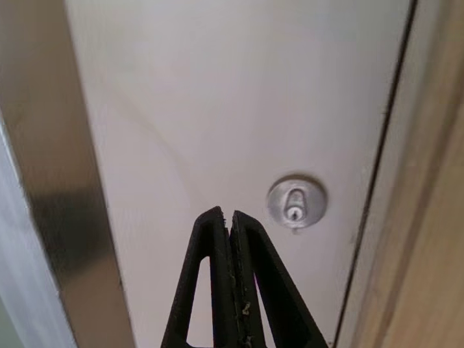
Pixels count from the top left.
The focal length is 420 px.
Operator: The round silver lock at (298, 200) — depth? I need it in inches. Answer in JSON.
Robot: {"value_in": 14}
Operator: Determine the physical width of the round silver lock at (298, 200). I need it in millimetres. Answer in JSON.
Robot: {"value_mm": 50}
